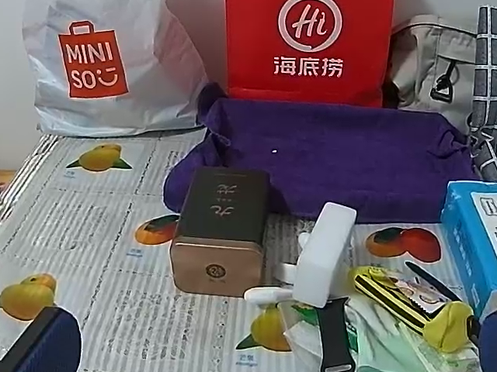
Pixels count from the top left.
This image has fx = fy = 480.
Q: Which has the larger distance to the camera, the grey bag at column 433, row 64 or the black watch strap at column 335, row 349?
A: The grey bag is further away.
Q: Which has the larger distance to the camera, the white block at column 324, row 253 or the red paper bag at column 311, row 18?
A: The red paper bag is further away.
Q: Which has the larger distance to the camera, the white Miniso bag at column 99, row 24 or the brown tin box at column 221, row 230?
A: The white Miniso bag is further away.
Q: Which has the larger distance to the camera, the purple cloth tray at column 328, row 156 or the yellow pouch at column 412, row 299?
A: The purple cloth tray is further away.
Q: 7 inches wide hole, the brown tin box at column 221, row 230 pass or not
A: yep
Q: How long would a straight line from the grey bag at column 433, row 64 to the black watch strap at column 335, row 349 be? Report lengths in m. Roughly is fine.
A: The distance is about 0.46 meters.
